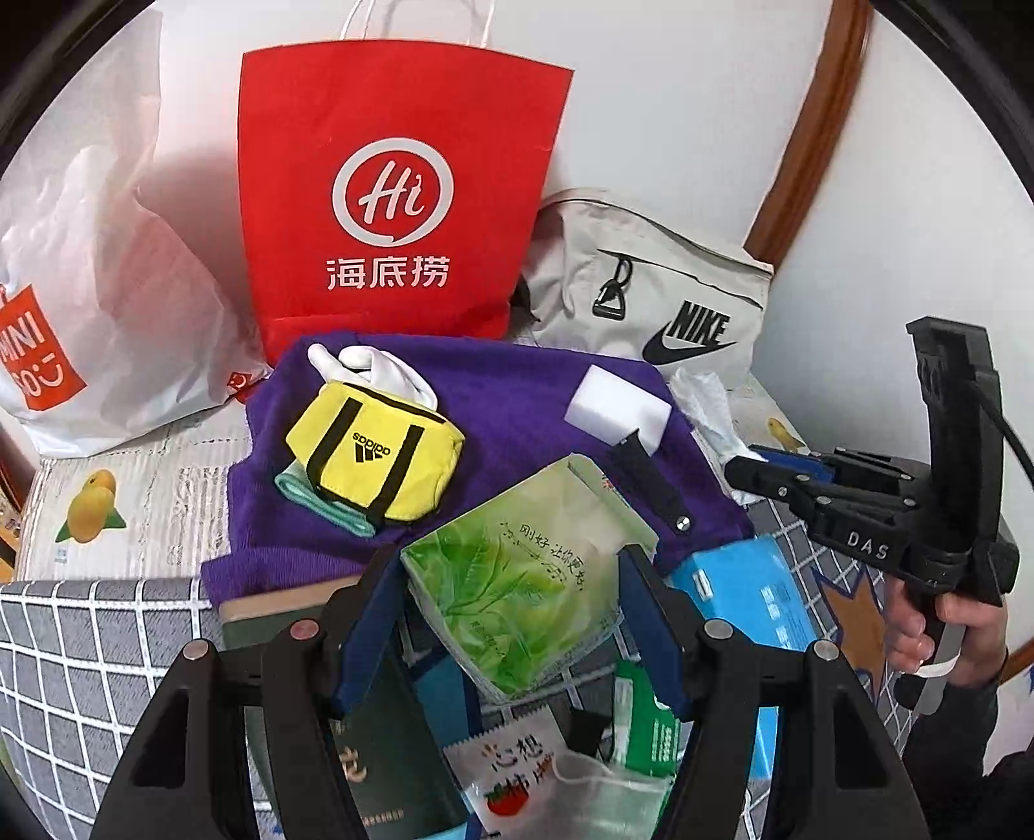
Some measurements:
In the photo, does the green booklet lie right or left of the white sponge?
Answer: left
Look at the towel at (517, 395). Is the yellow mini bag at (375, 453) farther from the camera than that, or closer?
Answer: closer
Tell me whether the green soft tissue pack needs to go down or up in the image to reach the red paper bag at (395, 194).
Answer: up
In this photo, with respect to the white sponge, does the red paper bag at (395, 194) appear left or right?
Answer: left
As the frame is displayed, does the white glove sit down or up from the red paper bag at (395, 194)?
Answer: down
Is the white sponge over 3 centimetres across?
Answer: yes
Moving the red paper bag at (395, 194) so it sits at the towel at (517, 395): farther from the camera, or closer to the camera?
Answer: farther
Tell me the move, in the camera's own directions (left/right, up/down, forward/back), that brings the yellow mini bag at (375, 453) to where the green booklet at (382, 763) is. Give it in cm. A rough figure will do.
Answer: right 3 centimetres, then down 12 centimetres, then back 12 centimetres
